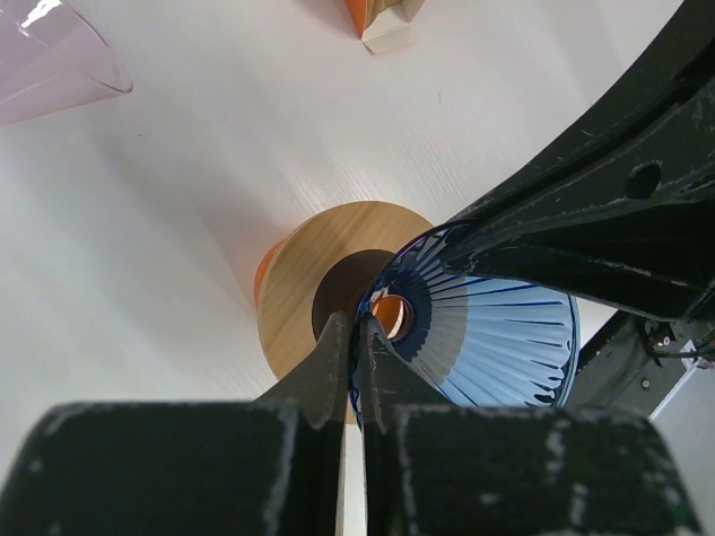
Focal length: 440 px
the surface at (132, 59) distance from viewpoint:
31.4 centimeters
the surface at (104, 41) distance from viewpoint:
30.7 centimeters
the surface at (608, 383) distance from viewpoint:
49.8 centimeters
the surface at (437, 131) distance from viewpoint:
40.6 centimeters
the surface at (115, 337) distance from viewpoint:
31.4 centimeters
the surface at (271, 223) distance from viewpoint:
35.3 centimeters
